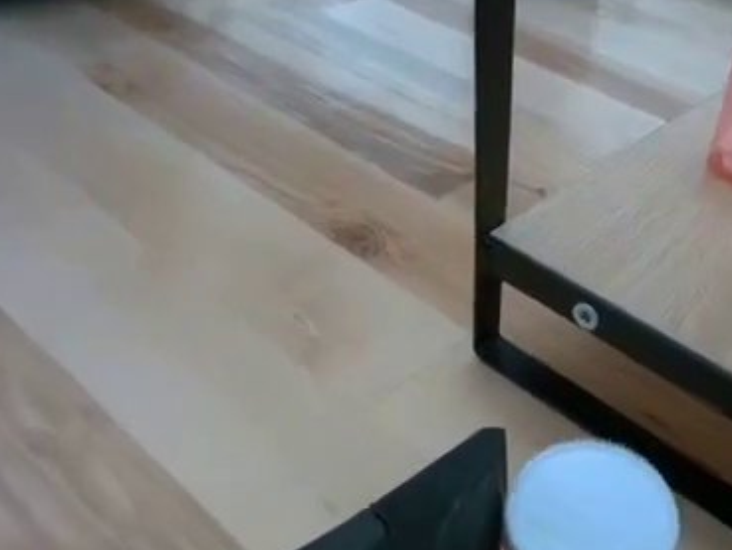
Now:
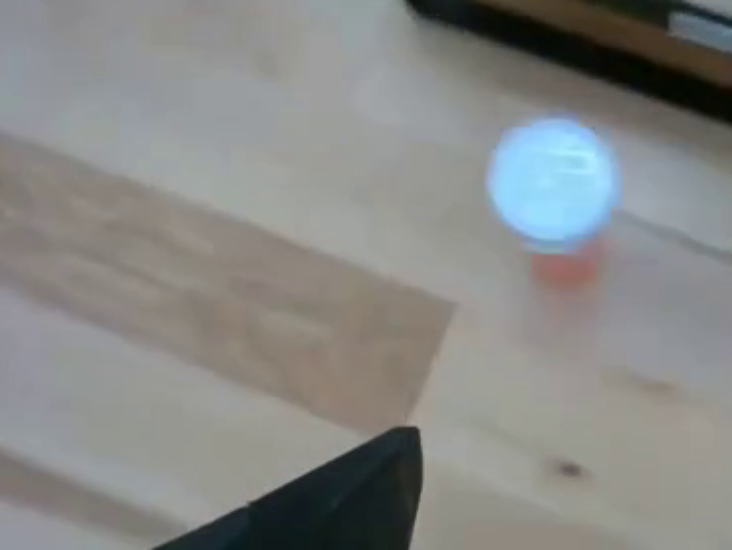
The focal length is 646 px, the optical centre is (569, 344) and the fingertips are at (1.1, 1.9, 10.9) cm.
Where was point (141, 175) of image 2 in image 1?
[115, 410]
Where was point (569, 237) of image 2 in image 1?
out of view
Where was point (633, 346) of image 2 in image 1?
out of view
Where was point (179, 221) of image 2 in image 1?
[115, 458]
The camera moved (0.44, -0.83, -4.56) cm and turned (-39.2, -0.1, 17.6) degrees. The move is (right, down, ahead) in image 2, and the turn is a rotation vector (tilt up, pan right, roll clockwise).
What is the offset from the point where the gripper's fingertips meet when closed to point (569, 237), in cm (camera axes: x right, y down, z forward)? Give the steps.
Same point in image 1: out of view, so can't triangulate
Estimated depth ≈ 14.1 cm
Right of the camera = (x - centre x) · depth / focal length = (569 - 569) · 14.1 / 646 = 0.0 cm
Down from the camera = (y - centre y) · depth / focal length = (237 - 344) · 14.1 / 646 = -2.3 cm
From the fingertips = (right, down, depth) - fingertips = (0.0, -2.3, 14.1) - (1.1, 1.9, 10.9) = (-1.1, -4.2, 3.2) cm
Would the fingertips close on that exact spot? no
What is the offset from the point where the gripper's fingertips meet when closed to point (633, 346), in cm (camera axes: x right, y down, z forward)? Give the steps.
Same point in image 1: out of view, so can't triangulate
Estimated depth ≈ 20.0 cm
Right of the camera = (x - centre x) · depth / focal length = (633 - 569) · 20.0 / 646 = 2.0 cm
Down from the camera = (y - centre y) · depth / focal length = (346 - 344) · 20.0 / 646 = 0.1 cm
From the fingertips = (right, down, depth) - fingertips = (2.0, 0.1, 20.0) - (1.1, 1.9, 10.9) = (0.9, -1.8, 9.1) cm
Would the fingertips close on that exact spot? no
